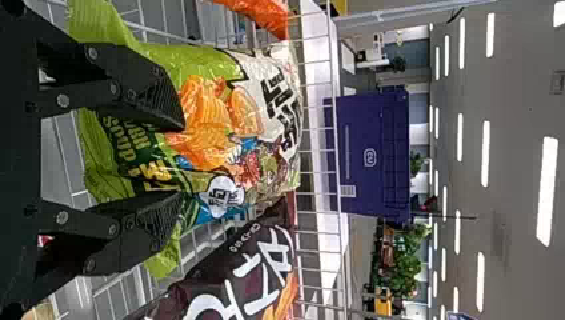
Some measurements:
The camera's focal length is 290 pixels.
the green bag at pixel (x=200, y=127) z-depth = 7.9 inches
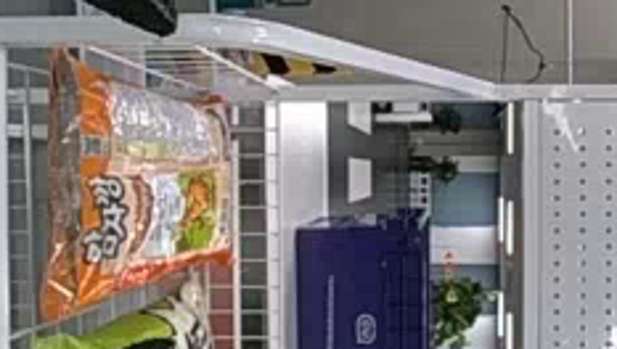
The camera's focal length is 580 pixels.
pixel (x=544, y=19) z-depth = 82.6 inches
